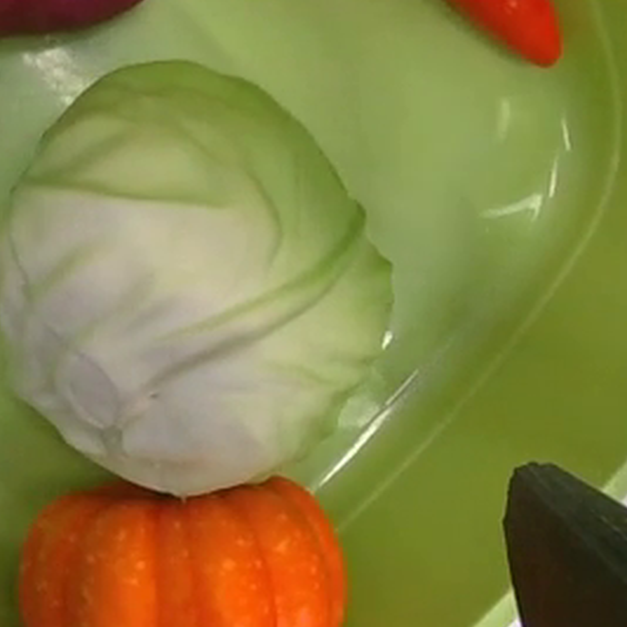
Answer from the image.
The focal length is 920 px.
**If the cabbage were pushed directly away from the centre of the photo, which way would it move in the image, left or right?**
left

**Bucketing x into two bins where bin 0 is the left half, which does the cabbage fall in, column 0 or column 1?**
column 0

